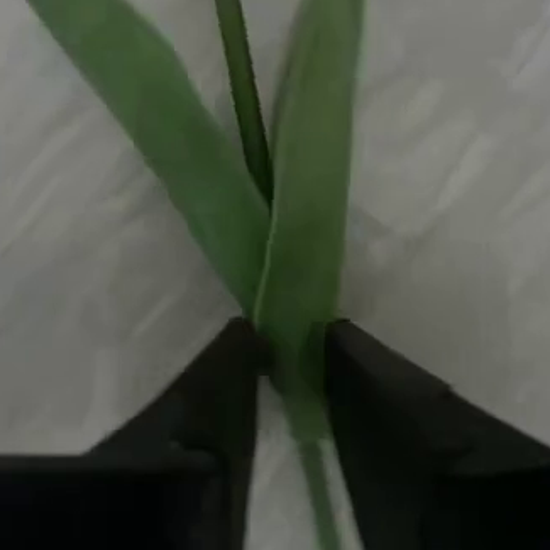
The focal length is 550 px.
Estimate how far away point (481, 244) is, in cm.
10.2
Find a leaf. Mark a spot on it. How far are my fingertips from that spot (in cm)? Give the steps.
Where the fingertips would meet: at (296, 348), depth ≈ 11.0 cm
Leaf: at (124, 58), depth ≈ 9.2 cm
Forward = object depth − fingertip depth = 9.2 − 11.0 = -1.8 cm
Right of the fingertips ≈ -3.1 cm
Down from the fingertips ≈ -5.2 cm
Total distance = √(forward² + right² + down²) = √((-1.8)² + (-3.1)² + (-5.2)²) = 6.3 cm
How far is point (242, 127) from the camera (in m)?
0.095
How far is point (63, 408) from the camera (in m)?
0.104
